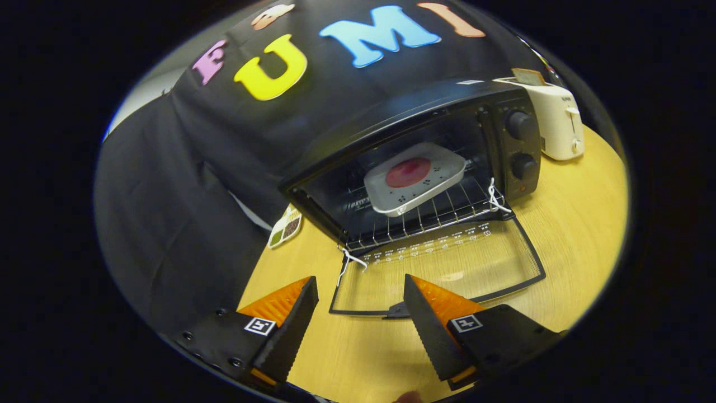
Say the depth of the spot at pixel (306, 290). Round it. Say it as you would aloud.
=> eleven centimetres
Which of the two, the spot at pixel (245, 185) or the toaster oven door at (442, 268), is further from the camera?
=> the spot at pixel (245, 185)
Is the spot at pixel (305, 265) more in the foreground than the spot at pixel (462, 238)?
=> no
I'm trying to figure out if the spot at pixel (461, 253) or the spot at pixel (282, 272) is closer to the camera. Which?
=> the spot at pixel (461, 253)
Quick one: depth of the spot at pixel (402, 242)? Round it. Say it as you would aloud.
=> twenty-seven centimetres
